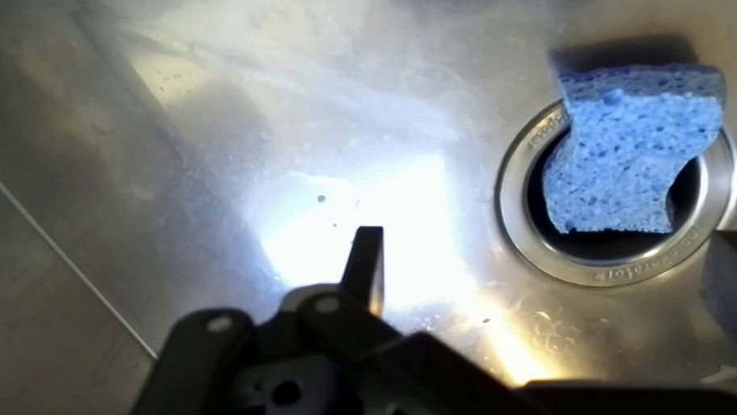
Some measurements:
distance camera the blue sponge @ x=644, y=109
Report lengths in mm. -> It's roughly 251 mm from the lens.
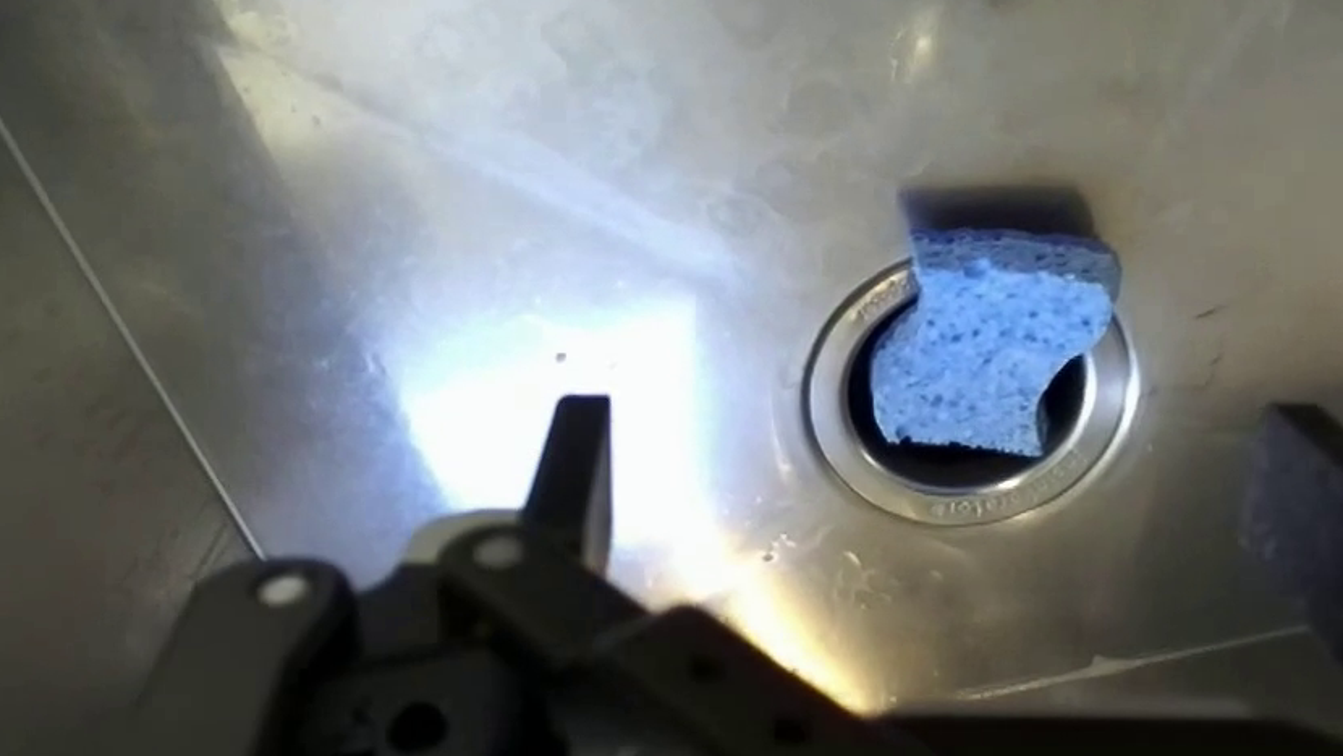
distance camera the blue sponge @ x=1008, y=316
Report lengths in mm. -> It's roughly 399 mm from the lens.
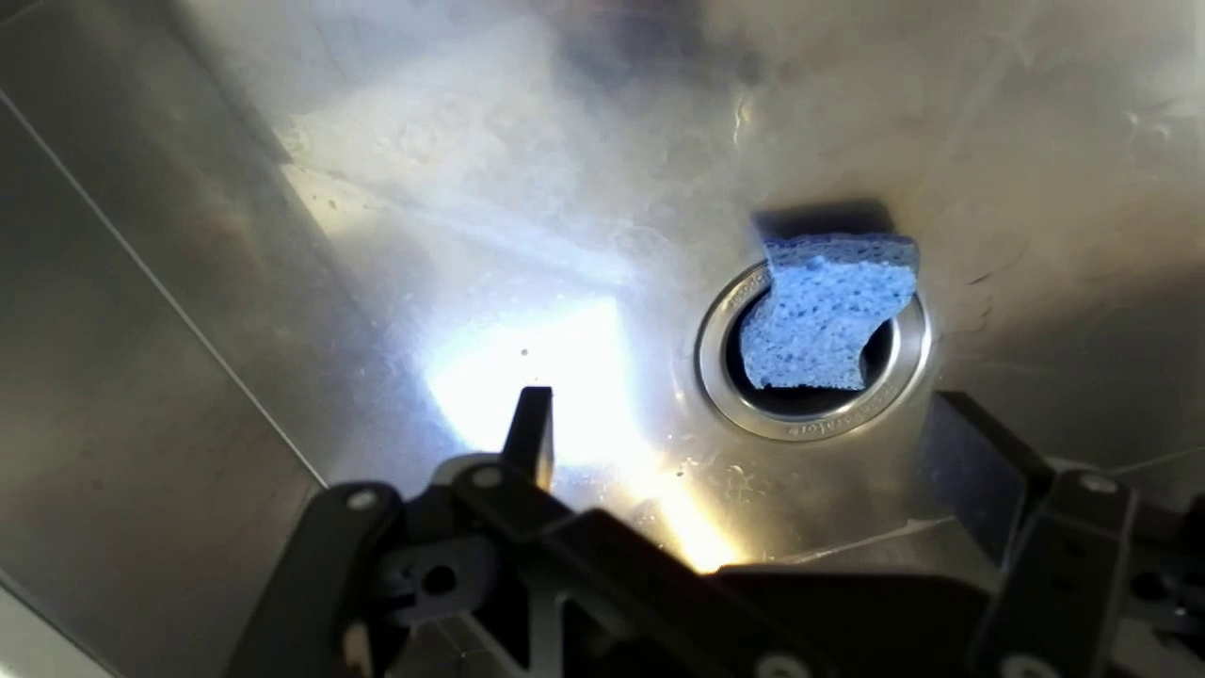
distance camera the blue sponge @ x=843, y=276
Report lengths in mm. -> It's roughly 308 mm from the lens.
